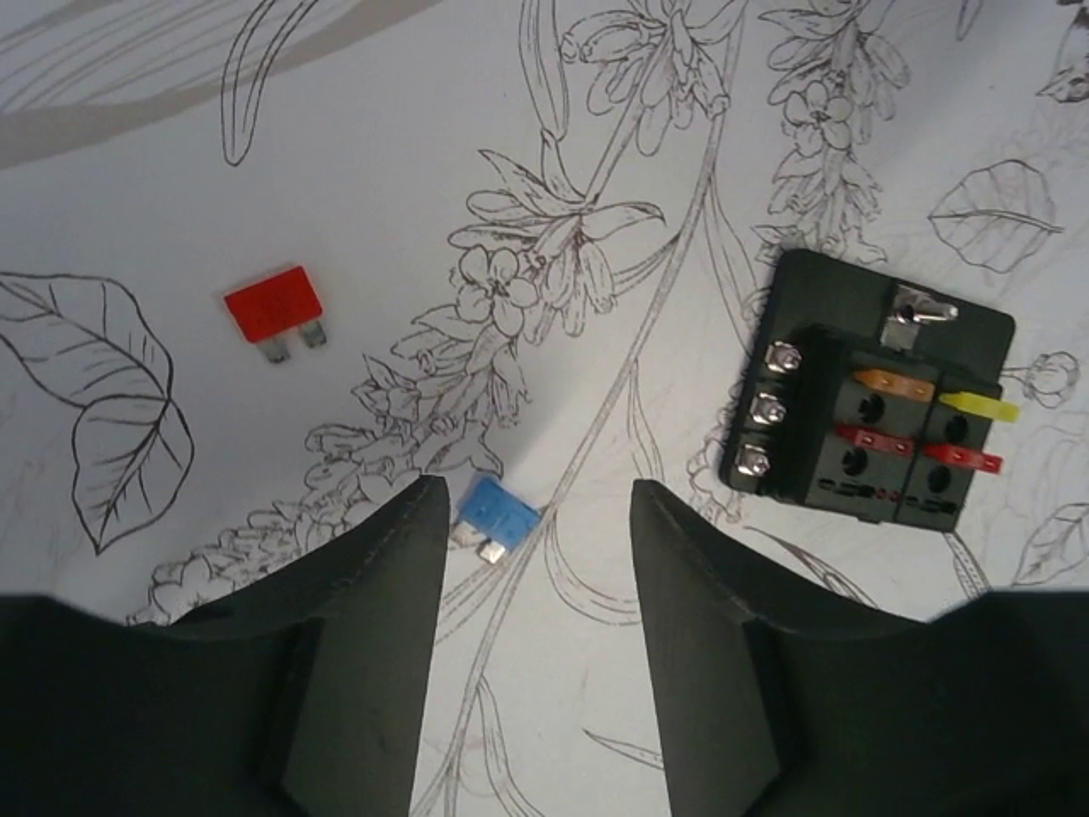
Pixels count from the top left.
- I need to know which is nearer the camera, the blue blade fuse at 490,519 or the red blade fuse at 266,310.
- the red blade fuse
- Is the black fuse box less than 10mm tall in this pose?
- no
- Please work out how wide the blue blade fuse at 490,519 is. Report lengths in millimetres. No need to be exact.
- ~20mm
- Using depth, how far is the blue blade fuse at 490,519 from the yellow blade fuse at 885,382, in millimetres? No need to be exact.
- ~109mm
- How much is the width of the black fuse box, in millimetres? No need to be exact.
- ~73mm
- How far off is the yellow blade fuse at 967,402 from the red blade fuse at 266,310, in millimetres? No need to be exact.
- ~182mm
